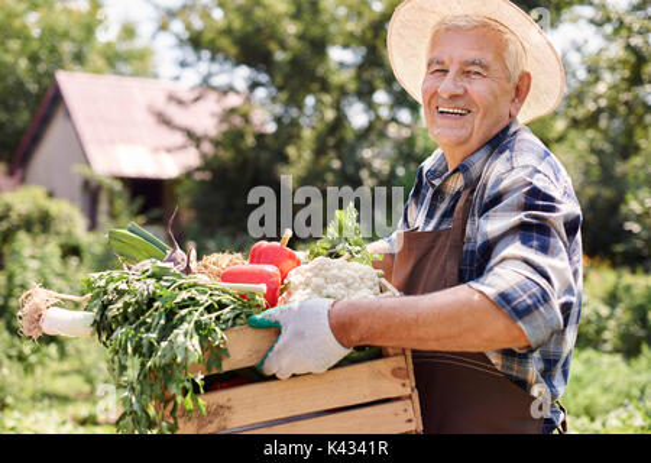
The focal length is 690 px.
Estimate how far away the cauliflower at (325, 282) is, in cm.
209.4
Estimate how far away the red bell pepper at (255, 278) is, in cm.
213.7
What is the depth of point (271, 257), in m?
2.391
